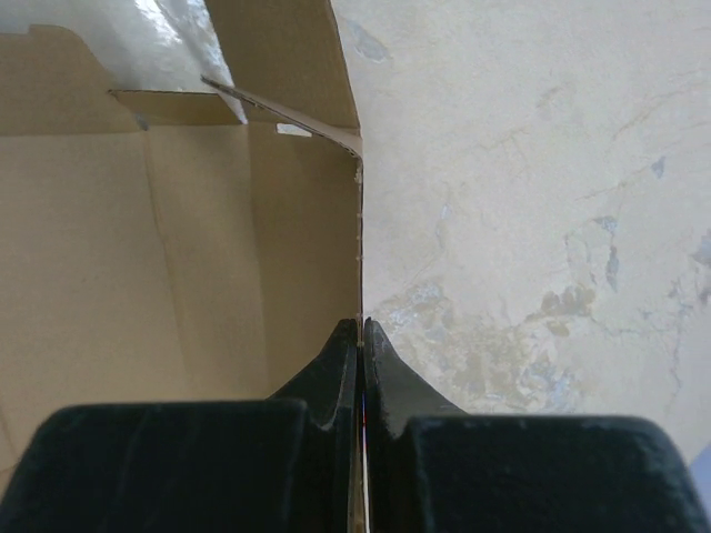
<question>Pixel (590,120) is how far from the camera? Answer in millimeters. Spell it out.</question>
<answer>Three hundred thirty-three millimetres.</answer>
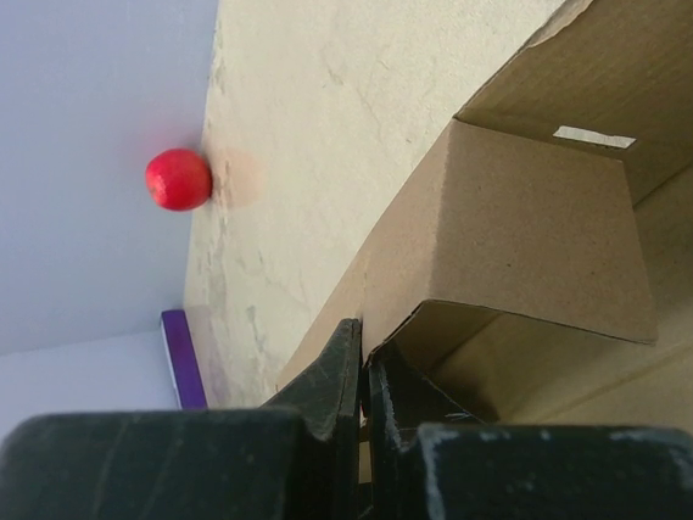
<question>Pixel (7,374) is how far from the camera? Answer in millimeters. Spell it out.</question>
<answer>Seven hundred eighty-four millimetres.</answer>
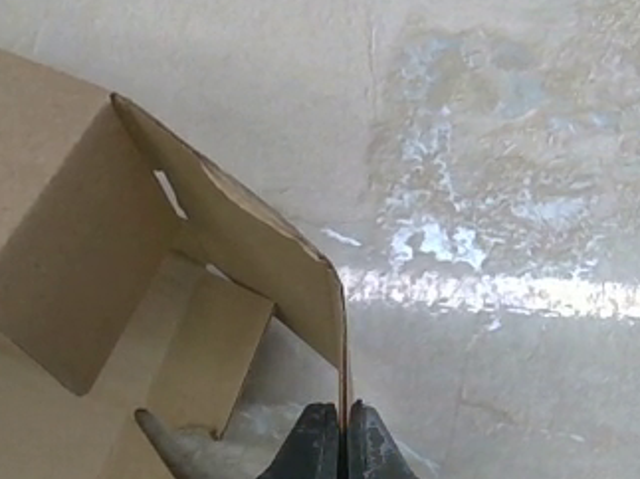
<question>Pixel (119,377) is how far from the camera? Answer in millimeters. Spell it out.</question>
<answer>Two hundred forty millimetres.</answer>
